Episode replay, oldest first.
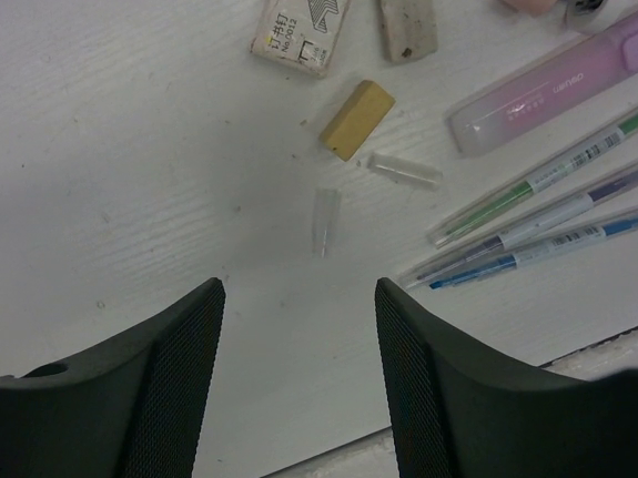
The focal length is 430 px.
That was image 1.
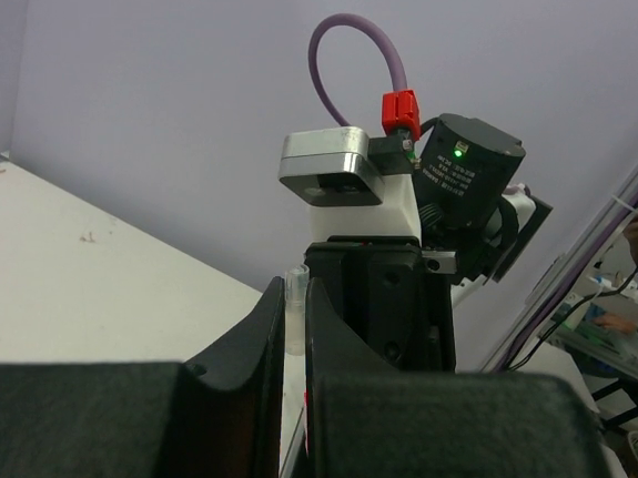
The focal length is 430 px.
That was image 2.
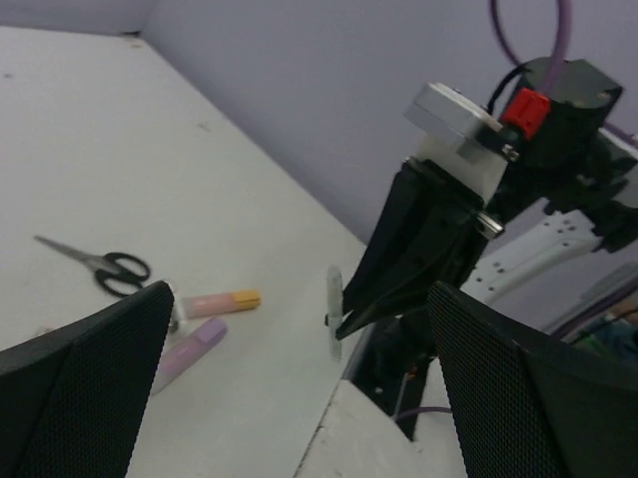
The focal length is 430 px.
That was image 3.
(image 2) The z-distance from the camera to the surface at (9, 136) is 33.7 in.
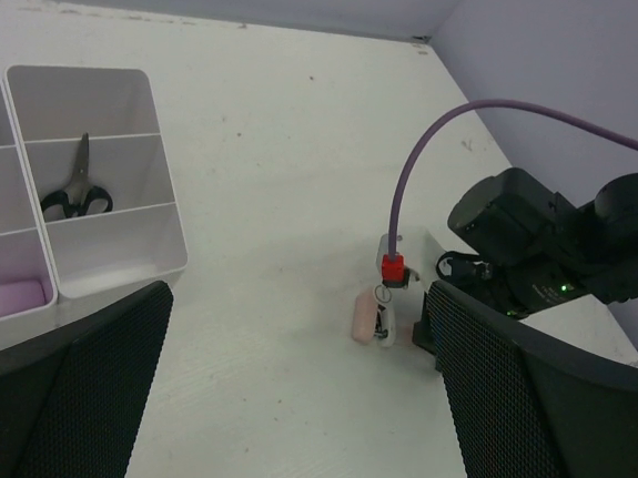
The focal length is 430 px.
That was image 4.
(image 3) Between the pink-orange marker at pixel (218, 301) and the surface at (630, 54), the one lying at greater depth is the surface at (630, 54).
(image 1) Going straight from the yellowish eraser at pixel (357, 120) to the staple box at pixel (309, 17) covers 1.7 in.
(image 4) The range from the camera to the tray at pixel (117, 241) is 13.6 in.
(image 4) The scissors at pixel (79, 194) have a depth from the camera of 13.6 in.
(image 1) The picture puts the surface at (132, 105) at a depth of 7.2 in.
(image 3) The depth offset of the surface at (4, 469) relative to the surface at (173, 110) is -27.4 in.
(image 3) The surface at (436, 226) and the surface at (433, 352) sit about 13.9 in from each other.
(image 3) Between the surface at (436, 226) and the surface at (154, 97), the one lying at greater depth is the surface at (154, 97).
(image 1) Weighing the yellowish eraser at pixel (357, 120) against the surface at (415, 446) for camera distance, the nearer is the surface at (415, 446).
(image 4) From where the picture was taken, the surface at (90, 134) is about 13.9 in away.
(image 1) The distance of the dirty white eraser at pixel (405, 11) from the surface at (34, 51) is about 5.9 in.
